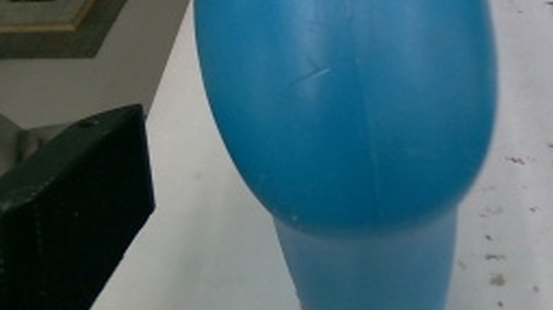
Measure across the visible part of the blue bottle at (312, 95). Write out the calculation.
Physical size ~ 4.7 cm
Opposite edges: (207, 95), (495, 95)
Apparent size = 495 - 207 = 288 px
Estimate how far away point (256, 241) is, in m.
0.222
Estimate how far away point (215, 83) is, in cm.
7.7
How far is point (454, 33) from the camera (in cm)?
7.0
